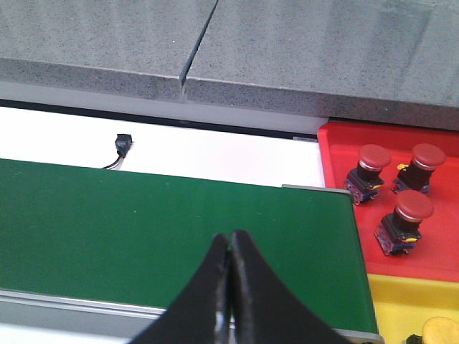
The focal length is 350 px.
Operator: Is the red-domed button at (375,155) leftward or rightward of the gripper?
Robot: right
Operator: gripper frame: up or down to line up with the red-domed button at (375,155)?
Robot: down
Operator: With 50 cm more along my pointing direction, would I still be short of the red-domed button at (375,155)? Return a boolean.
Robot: False
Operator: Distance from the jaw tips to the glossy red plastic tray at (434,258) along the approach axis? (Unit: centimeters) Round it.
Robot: 25
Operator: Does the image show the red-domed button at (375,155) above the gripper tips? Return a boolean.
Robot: True
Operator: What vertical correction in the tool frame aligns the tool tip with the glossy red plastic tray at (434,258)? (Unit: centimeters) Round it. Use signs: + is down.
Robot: 18
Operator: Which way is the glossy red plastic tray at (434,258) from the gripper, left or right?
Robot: right
